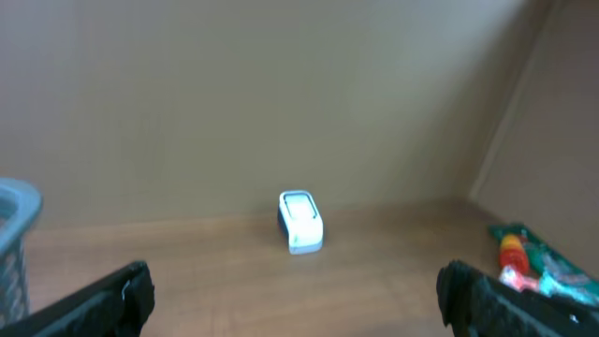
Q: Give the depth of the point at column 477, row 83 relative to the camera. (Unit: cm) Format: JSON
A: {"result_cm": 86.6}
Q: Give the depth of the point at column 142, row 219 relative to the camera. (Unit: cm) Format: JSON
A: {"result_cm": 71.5}
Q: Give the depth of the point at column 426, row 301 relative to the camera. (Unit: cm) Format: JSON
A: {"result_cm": 62.1}
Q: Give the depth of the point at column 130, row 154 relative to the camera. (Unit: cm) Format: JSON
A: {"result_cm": 63.8}
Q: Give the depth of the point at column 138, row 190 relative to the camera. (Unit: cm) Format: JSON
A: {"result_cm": 67.9}
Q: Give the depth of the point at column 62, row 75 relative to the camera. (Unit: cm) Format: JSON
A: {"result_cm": 53.1}
